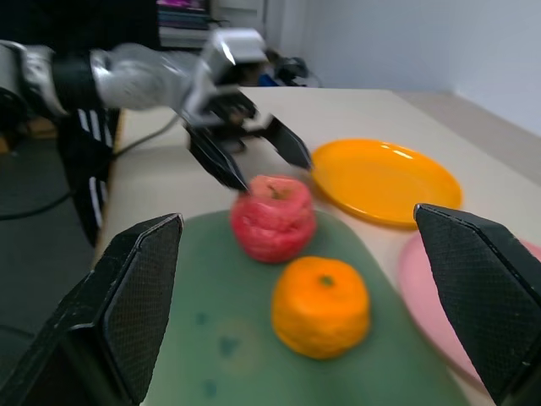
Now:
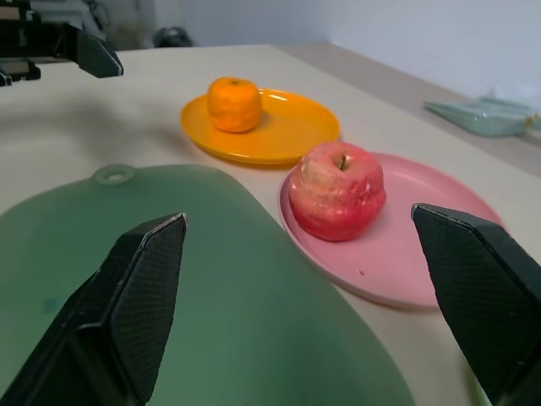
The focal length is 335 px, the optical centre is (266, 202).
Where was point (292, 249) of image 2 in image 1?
[406, 317]
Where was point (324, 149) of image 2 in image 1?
hidden
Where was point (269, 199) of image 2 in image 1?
[387, 259]
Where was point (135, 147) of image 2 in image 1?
hidden
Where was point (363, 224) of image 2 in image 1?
hidden
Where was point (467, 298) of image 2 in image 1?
on the gripper
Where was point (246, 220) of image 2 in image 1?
[364, 277]
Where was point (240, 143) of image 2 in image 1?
[361, 196]
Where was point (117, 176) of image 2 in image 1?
hidden
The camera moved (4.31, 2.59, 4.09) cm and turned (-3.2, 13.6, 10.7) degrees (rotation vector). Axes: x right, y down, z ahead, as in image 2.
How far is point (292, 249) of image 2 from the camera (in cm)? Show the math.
Match in image 1: (406, 317)
Lens distortion: small
With the camera's turn undone = (406, 317) rotated by (3.2, -13.6, -10.7) degrees = (334, 271)
Parallax in x = 334 - 292 = 42 px
Pixels from centre = 334 - 266 = 68 px
Depth = (focal length × move right - pixels from centre × move ahead) / parallax = (335 × 4.31 - 68 × 4.09) / 42 = (1443.85 - 278.12) / 42 = 1165.73 / 42 = 27.8 cm
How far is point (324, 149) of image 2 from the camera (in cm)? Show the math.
Match in image 1: hidden, so can't triangulate
Depth ≈ 27.0 cm
